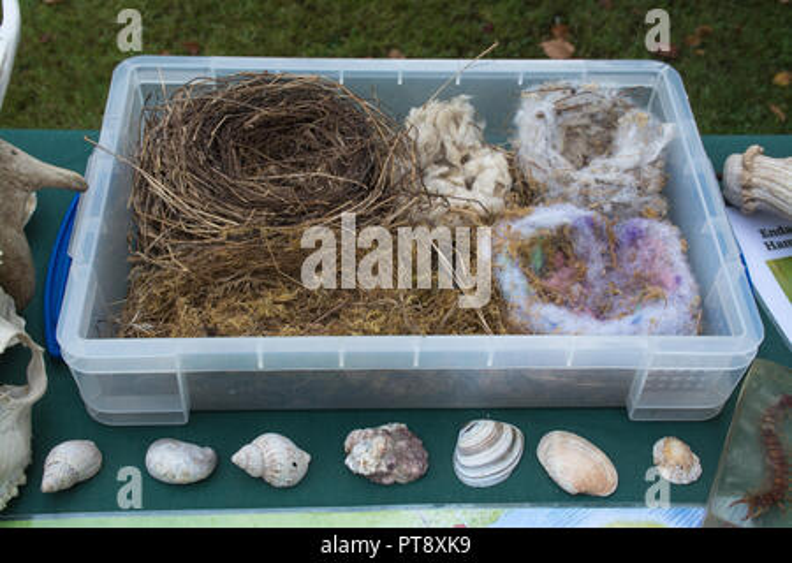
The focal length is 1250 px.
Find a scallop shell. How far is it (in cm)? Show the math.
Pixel: (576, 465)
Edges: (539, 442), (615, 489)
Size in the image = √((615 - 539)² + (489 - 442)²) = 89 px
Actual size ≈ 5.7 cm
Depth = focal length · actual size / size in the image = 1250 · 5.7 / 89 = 80.1 cm
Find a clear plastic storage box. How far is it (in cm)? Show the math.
Pixel: (407, 358)
Edges: (69, 284), (745, 278)
Size in the image = √((745 - 69)² + (284 - 278)²) = 676 px
Actual size ≈ 43.8 cm
Depth = focal length · actual size / size in the image = 1250 · 43.8 / 676 = 81.0 cm
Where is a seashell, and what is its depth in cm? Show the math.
Pixel: (386, 454)
Edges: (344, 447), (428, 461)
Size in the image = √((428 - 344)² + (461 - 447)²) = 85 px
Actual size ≈ 5.4 cm
Depth = focal length · actual size / size in the image = 1250 · 5.4 / 85 = 79.4 cm
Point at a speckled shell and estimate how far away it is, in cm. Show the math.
Pixel: (273, 460)
Edges: (236, 453), (307, 467)
Size in the image = √((307 - 236)² + (467 - 453)²) = 72 px
Actual size ≈ 4.5 cm
Depth = focal length · actual size / size in the image = 1250 · 4.5 / 72 = 78.1 cm
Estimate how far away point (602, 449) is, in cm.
81.6
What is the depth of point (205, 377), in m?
0.797
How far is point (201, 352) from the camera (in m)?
0.778
